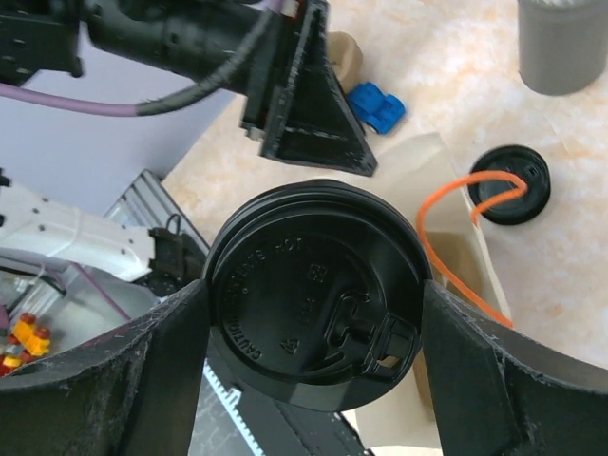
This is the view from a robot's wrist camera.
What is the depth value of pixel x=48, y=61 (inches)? 10.0
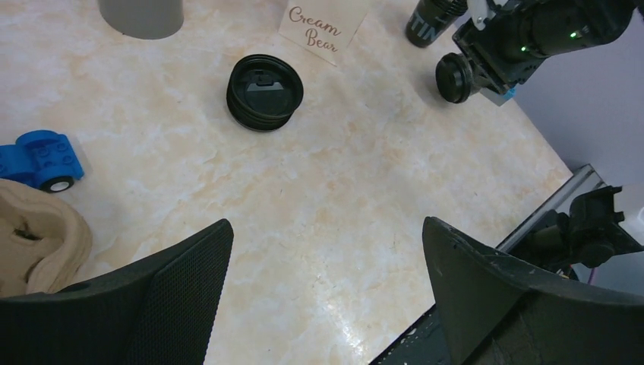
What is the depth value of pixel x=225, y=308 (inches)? 13.7
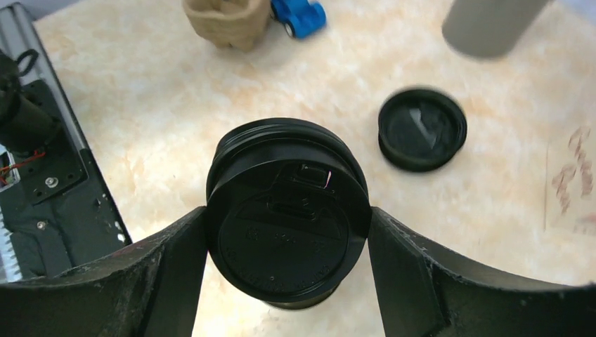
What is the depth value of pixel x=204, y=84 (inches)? 17.4
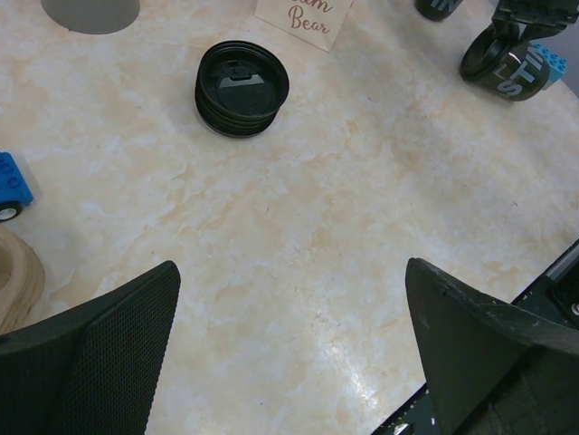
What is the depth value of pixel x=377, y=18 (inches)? 23.2
